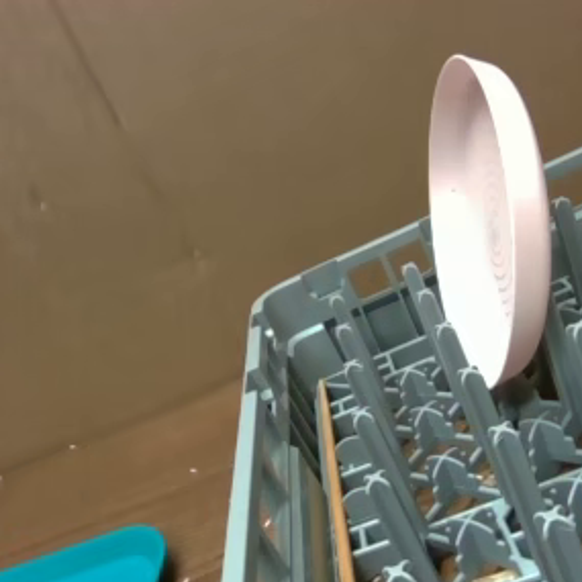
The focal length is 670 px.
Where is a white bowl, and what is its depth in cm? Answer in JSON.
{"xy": [476, 276], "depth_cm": 41.1}
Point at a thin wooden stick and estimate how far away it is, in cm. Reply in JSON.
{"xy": [323, 395], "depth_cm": 49.7}
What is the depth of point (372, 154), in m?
0.55
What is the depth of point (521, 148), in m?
0.28
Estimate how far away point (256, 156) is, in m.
0.56
